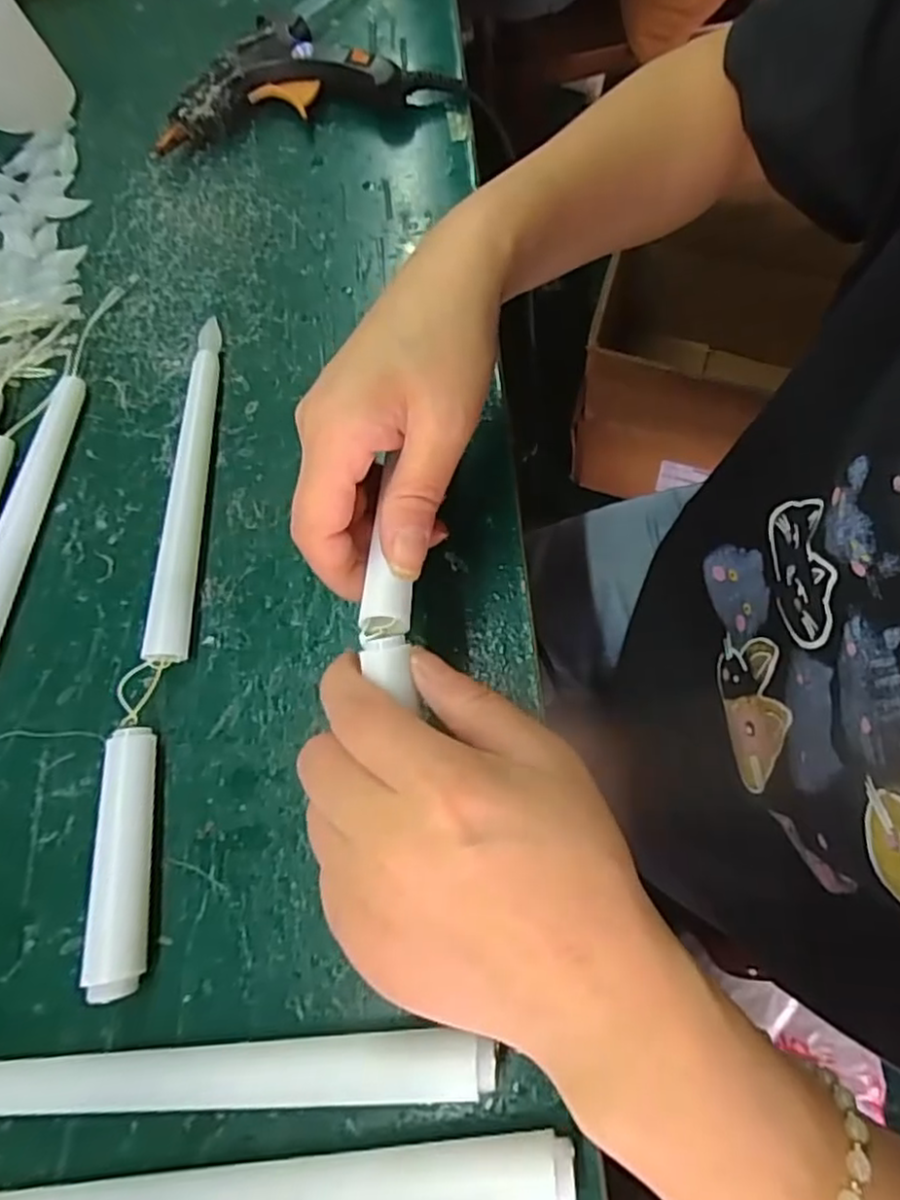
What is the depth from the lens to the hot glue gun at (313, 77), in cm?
39.1
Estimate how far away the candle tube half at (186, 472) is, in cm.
30.8
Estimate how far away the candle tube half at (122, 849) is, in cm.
25.0
